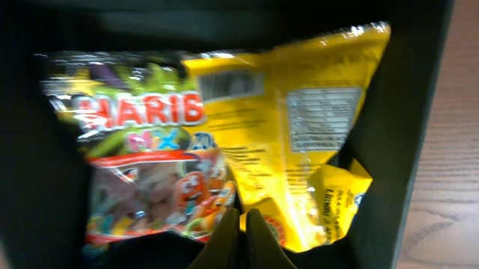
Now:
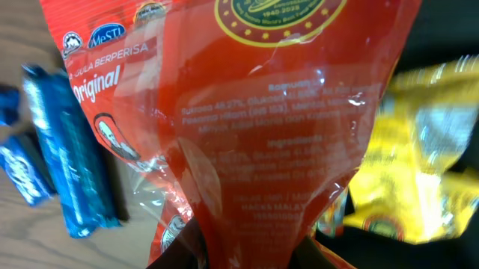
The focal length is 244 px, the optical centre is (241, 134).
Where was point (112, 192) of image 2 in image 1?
out of view
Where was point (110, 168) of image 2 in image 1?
out of view
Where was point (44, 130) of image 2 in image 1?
out of view
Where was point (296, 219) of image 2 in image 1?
moved
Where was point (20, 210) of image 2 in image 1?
out of view
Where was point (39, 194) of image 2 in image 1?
out of view
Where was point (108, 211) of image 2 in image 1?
out of view
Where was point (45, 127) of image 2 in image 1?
out of view
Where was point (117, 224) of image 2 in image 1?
out of view
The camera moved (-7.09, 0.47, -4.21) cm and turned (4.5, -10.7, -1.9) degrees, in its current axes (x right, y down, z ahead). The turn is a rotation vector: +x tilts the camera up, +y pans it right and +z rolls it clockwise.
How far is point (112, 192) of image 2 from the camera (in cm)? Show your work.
In image 1: out of view, so can't triangulate
Estimated depth ~ 27.2 cm
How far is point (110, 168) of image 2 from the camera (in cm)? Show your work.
In image 1: out of view, so can't triangulate
Estimated depth ~ 26.6 cm
